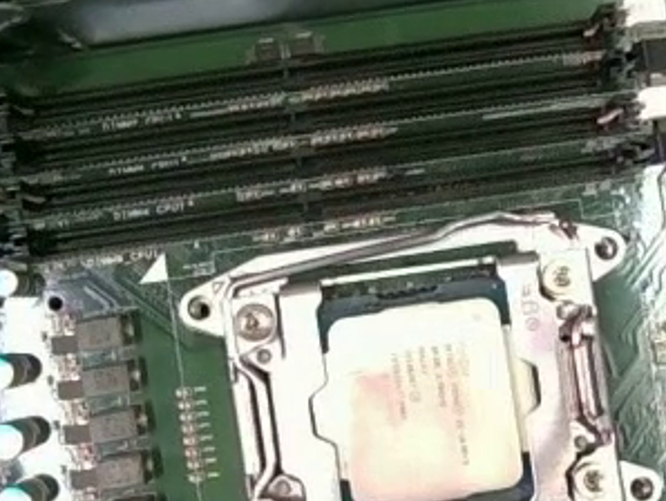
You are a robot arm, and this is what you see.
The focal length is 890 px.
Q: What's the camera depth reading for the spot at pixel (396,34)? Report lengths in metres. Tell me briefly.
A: I'd estimate 0.207 meters.
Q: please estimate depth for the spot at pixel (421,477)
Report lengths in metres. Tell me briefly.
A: Estimated at 0.192 meters.
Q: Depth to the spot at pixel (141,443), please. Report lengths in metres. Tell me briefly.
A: That's 0.202 meters.
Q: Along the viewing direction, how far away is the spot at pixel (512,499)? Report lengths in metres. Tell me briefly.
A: 0.195 meters.
